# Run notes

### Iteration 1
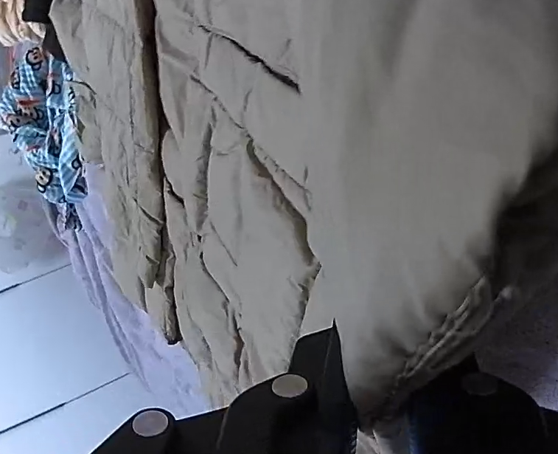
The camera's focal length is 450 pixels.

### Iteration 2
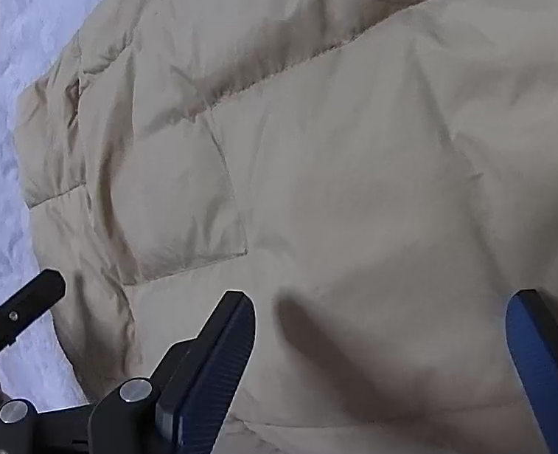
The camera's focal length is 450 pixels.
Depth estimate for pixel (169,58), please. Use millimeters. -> about 175mm
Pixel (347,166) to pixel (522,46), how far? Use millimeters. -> about 61mm
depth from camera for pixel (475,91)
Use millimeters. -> about 108mm
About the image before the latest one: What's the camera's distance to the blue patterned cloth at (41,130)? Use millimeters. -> about 941mm
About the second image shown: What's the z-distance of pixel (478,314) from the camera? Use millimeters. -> about 113mm
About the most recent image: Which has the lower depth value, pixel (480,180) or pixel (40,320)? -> pixel (480,180)
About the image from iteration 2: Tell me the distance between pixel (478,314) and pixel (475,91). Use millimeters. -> about 60mm
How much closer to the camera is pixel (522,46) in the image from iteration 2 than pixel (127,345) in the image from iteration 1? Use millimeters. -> 1048mm
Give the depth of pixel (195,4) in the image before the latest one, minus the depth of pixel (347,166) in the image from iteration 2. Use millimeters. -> 94mm
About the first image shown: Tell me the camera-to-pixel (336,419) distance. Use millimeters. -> about 78mm
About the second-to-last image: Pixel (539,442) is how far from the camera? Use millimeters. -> about 58mm
